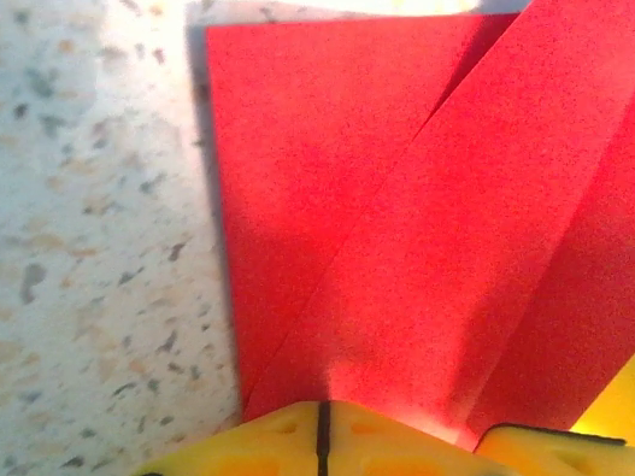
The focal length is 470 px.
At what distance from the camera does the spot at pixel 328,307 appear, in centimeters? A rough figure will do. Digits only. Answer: 8
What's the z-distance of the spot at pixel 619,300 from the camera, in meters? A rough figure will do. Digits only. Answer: 0.09
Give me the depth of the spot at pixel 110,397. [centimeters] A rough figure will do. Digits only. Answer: 7
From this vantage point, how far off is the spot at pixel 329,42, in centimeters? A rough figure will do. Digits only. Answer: 6
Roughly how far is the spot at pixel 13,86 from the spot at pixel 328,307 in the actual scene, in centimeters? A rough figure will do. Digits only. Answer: 5
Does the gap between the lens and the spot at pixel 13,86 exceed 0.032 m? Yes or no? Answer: Yes
